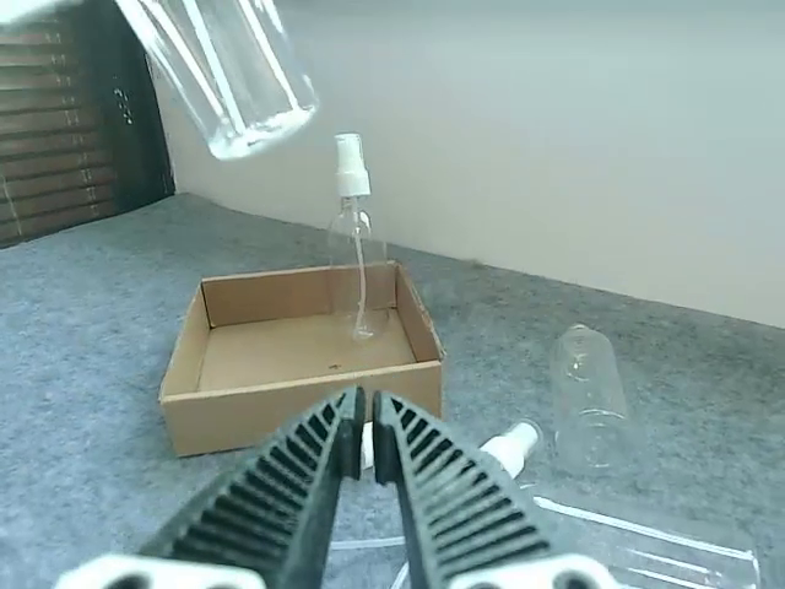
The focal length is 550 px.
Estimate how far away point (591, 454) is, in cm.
29.8
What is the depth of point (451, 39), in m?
0.453
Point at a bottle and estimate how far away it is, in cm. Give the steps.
Pixel: (358, 252)
Opposite edges: (354, 133), (361, 339)
Size in pixels = √((361 − 354)² + (339 − 133)²) = 206 px
Physical size ≈ 14.6 cm
Distance from the camera = focal length × physical size / size in pixels = 550 × 14.6 / 206 = 39.0 cm
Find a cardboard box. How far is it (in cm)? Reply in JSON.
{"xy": [263, 350], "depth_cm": 39.7}
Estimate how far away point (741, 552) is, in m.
0.244
